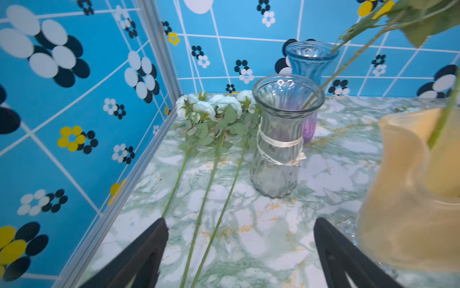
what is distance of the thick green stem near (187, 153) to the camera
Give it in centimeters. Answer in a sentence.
It's about 44.1 cm away.
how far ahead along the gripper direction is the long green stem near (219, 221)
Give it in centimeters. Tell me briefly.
Close to 13.5 cm.
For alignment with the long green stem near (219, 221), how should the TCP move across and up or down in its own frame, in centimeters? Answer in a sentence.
Move the gripper 3.3 cm left and 17.8 cm down.
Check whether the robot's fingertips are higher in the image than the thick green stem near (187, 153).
No.
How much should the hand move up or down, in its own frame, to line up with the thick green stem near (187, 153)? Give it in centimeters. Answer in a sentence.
Move 15.3 cm down.
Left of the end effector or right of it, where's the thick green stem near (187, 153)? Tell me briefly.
Left!
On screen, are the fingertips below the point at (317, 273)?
No.
